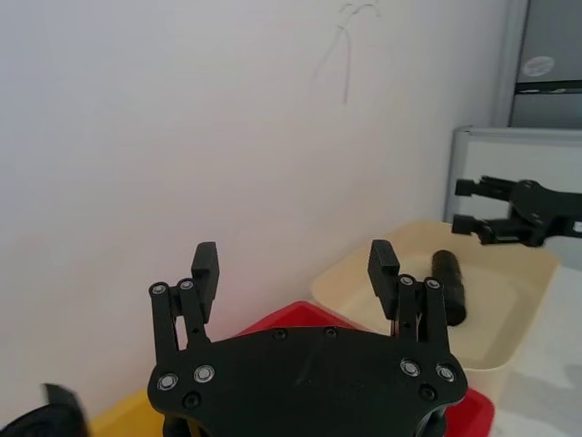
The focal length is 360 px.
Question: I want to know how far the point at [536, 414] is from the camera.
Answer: 374 mm

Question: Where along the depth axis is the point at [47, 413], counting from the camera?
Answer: 207 mm

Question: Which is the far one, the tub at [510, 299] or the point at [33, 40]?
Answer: the tub at [510, 299]

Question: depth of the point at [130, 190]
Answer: 367 mm

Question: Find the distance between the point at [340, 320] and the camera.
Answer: 425 mm

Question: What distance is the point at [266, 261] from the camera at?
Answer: 526 mm

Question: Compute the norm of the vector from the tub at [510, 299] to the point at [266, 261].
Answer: 387 mm

